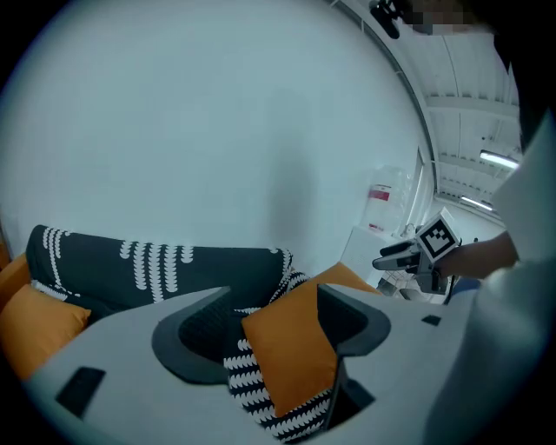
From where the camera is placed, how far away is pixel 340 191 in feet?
2.426

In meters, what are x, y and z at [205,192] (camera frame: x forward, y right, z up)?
(0.451, -0.265, 0.117)

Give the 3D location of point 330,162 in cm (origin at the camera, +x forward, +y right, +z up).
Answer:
(64.0, 29.1, 32.7)

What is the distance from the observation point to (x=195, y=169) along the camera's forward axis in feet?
1.343

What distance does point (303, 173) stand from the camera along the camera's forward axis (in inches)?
23.49

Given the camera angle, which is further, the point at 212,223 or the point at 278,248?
the point at 278,248

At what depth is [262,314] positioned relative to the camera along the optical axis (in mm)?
445

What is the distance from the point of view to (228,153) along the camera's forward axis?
439 millimetres

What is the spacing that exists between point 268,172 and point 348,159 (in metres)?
0.523

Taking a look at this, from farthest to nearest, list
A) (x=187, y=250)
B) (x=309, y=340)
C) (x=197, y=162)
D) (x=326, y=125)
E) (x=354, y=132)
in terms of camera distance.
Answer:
1. (x=354, y=132)
2. (x=326, y=125)
3. (x=187, y=250)
4. (x=197, y=162)
5. (x=309, y=340)

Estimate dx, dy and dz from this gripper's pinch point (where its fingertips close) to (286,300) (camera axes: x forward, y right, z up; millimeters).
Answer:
(362, 31, -247)

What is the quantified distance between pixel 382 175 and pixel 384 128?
0.437 meters

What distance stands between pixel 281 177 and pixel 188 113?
440mm

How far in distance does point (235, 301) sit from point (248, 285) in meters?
0.095

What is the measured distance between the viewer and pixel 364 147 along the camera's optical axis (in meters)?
0.709

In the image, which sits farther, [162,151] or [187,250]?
[187,250]

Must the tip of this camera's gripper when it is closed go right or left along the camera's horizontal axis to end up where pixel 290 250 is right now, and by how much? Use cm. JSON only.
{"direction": "right", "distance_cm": 7.2}

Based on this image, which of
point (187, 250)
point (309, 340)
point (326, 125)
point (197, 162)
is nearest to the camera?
point (309, 340)

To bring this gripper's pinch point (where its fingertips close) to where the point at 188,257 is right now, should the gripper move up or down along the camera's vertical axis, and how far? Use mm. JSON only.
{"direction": "down", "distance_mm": 79}

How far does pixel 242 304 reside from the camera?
54.4 cm

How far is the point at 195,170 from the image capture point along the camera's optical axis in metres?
0.411

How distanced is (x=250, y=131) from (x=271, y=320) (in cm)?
70.7

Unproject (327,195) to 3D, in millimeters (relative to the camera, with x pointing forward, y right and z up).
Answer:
(708, 292, 162)

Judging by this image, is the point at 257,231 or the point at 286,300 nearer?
the point at 286,300

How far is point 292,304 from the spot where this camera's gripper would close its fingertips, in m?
0.418

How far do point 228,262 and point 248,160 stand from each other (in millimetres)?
422

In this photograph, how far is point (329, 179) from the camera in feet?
2.216
